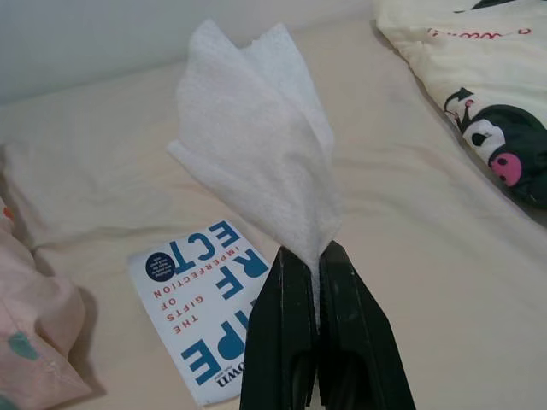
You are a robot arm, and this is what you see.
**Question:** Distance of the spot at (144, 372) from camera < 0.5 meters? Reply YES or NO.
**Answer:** YES.

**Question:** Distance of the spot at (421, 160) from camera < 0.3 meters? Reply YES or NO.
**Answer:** NO.

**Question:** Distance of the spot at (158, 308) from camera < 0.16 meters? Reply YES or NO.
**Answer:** NO.

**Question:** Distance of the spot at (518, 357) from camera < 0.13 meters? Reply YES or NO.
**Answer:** NO.

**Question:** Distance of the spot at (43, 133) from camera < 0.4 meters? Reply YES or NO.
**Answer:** NO.

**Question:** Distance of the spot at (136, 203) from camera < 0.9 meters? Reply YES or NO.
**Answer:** YES.

